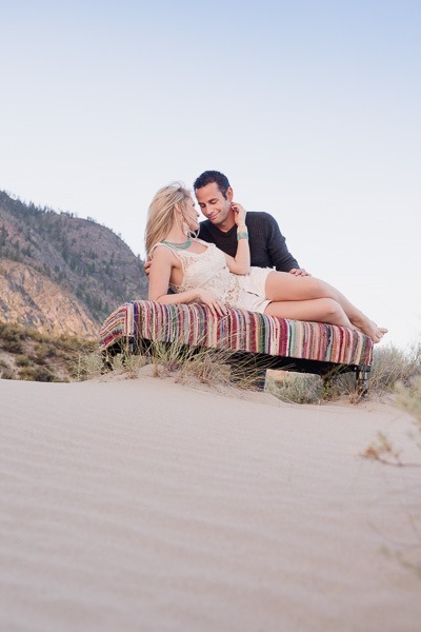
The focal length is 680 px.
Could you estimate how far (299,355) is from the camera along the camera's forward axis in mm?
5840

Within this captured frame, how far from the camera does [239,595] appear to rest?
1429mm

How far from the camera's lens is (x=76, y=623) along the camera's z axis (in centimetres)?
131

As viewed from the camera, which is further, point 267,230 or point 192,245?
point 267,230

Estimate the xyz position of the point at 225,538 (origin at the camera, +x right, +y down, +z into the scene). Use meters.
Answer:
(0.04, 0.56, 1.69)

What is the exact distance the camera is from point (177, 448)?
8.27 ft

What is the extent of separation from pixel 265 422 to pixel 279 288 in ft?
9.28

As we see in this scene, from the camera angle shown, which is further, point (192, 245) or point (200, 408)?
point (192, 245)

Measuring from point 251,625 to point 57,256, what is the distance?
41.2 meters

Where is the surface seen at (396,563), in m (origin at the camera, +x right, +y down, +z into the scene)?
(0.43, 0.57, 1.56)

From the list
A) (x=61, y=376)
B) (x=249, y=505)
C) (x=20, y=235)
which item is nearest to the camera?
(x=249, y=505)

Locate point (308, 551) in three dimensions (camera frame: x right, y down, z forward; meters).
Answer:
(0.24, 0.57, 1.62)

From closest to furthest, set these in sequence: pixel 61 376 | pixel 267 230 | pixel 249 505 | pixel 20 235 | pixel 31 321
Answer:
pixel 249 505 < pixel 267 230 < pixel 61 376 < pixel 31 321 < pixel 20 235

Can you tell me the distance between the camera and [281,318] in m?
5.81

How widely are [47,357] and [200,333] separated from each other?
14362 millimetres

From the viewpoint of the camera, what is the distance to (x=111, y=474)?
7.07 feet

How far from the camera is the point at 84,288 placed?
3914 centimetres

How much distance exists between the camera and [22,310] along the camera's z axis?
30225 mm

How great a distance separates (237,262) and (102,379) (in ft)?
5.46

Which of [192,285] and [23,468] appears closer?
[23,468]

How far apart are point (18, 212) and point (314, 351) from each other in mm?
40322

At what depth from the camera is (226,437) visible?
2798 mm

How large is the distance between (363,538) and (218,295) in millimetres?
4325
